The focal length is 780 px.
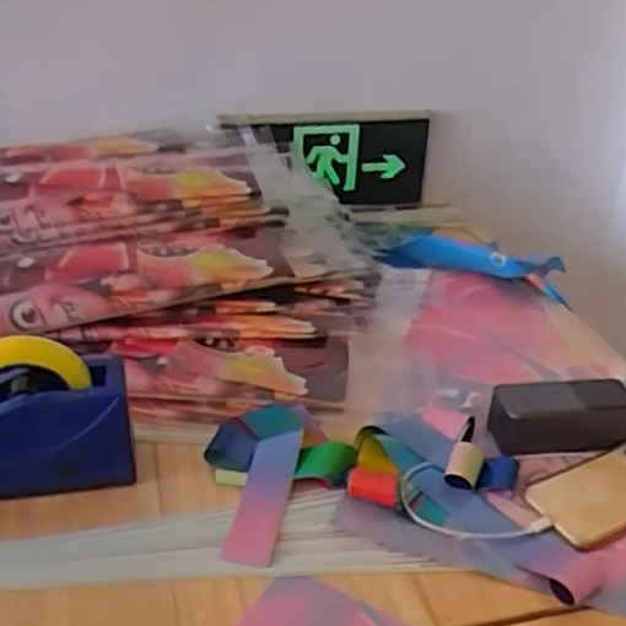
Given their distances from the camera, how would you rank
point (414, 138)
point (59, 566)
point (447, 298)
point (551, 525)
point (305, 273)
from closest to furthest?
point (59, 566)
point (551, 525)
point (305, 273)
point (447, 298)
point (414, 138)

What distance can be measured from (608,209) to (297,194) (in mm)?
919

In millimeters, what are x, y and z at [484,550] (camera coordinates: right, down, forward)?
(137, 191, 633)

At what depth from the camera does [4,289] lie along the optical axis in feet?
2.610

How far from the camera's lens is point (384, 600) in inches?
23.15

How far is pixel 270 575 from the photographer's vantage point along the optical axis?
604mm

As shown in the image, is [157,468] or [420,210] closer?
[157,468]

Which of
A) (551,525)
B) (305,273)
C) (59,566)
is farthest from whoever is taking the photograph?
(305,273)

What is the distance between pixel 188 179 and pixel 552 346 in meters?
0.462

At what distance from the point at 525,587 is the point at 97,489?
0.361m

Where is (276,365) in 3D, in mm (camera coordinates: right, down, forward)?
(-38, 54, 810)

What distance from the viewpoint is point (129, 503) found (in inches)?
26.44

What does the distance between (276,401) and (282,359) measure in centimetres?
6.3

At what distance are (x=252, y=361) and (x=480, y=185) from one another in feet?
2.650

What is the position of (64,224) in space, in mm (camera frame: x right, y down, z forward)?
(-282, -101, 876)

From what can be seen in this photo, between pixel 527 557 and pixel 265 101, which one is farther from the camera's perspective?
pixel 265 101

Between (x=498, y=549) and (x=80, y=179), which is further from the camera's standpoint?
(x=80, y=179)

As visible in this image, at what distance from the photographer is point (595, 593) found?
1.960 feet

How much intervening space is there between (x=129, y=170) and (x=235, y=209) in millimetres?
133

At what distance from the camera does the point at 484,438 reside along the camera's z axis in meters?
0.778

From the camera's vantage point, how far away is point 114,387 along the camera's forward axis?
0.654m

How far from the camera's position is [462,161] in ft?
4.549

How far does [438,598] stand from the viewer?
0.592 meters
